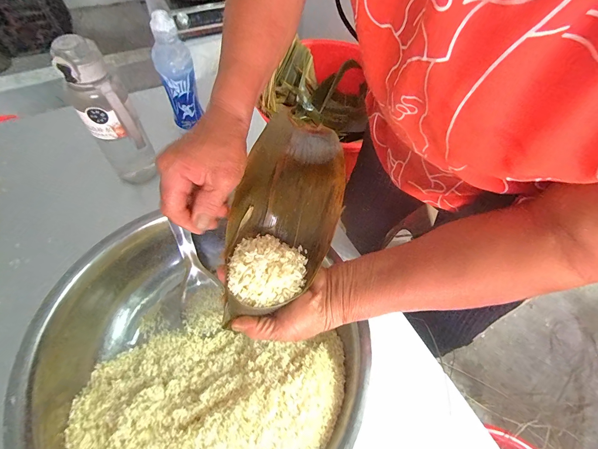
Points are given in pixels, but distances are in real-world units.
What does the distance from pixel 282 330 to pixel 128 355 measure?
0.28 m

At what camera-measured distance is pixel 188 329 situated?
1.394 feet

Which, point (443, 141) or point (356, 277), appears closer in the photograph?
point (443, 141)

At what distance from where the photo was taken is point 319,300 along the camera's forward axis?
27.1 cm

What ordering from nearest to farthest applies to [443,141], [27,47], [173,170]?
[443,141]
[173,170]
[27,47]

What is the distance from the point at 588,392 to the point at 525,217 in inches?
42.66

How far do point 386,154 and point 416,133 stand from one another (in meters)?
0.13

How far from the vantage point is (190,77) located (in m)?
0.57

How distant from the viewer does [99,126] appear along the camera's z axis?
462 millimetres

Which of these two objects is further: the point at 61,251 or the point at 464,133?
the point at 61,251

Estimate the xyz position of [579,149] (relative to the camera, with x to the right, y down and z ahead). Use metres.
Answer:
(0.150, -0.040, 0.156)

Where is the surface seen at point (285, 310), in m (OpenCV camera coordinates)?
(-0.012, 0.080, 0.270)

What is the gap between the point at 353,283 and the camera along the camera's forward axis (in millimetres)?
269

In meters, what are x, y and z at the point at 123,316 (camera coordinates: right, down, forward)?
(-0.243, 0.127, 0.404)

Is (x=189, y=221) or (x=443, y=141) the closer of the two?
(x=443, y=141)

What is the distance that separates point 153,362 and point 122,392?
5.1 centimetres

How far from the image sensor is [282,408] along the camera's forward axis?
0.31 meters

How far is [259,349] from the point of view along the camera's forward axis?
14.95 inches

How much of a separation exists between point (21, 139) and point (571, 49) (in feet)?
2.91

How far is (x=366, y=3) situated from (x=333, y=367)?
0.36 m

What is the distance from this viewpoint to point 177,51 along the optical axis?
531mm

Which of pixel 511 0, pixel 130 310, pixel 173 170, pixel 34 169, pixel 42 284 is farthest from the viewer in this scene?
pixel 34 169

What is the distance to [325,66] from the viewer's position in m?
1.02
